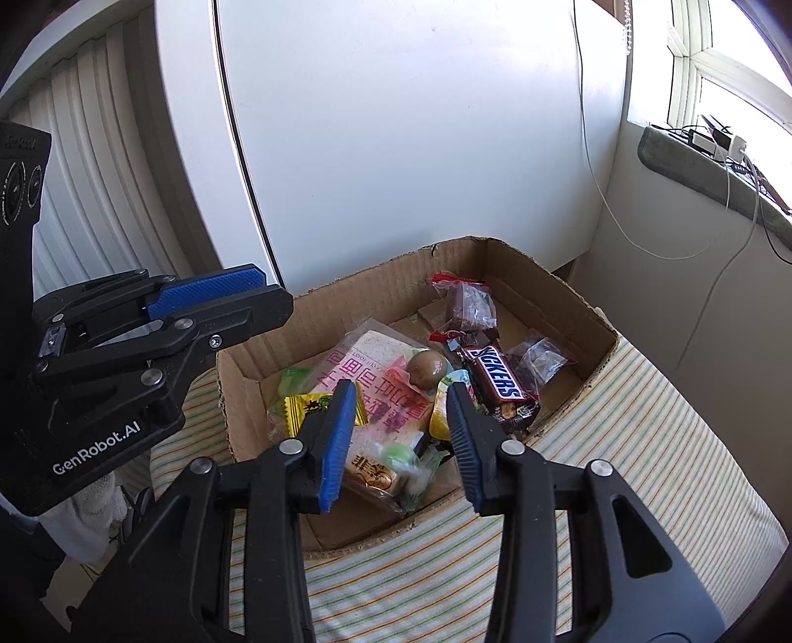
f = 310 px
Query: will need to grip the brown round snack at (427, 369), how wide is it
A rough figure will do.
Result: 1 in.
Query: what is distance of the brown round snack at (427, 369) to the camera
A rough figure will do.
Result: 7 in.
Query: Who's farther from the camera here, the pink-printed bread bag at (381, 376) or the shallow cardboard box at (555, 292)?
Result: The shallow cardboard box.
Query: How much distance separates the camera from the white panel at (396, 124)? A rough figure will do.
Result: 9 in.
